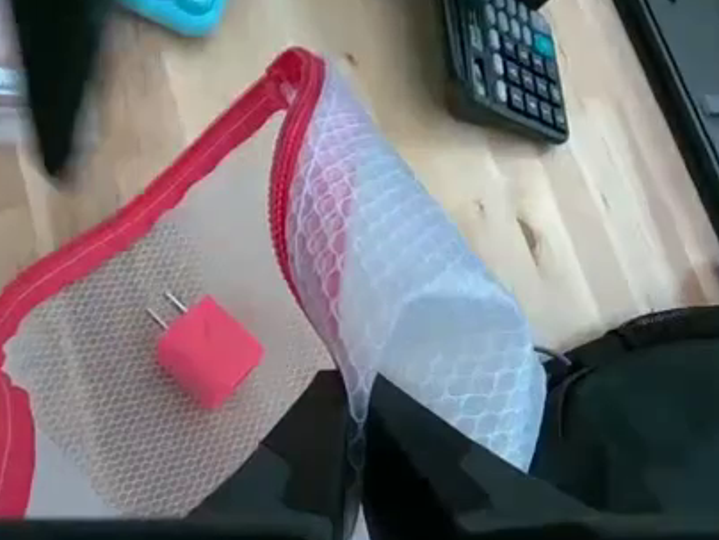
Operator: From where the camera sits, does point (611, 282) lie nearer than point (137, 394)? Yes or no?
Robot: No
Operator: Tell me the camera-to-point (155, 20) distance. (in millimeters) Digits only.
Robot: 315
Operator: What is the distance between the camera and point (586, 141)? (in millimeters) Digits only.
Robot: 494
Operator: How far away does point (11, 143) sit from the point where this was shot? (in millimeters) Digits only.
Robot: 264
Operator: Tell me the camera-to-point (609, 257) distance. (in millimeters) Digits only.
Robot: 464
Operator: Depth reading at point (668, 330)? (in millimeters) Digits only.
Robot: 389
